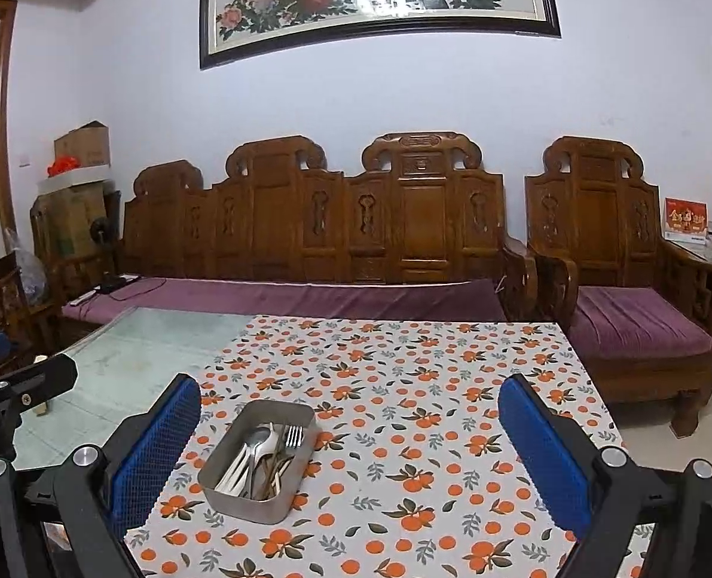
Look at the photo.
Q1. depth of the spot at (262, 529)
A1. 0.4 m

Q2. What distance is there between the spot at (263, 244) and the spot at (262, 529)?
A2. 1.5 m

Q3. Please report the distance between the lens and the spot at (412, 231).
A3. 1.6 m

Q4. The spot at (251, 418) or the spot at (148, 173): which one is farther away from the camera?
A4. the spot at (148, 173)

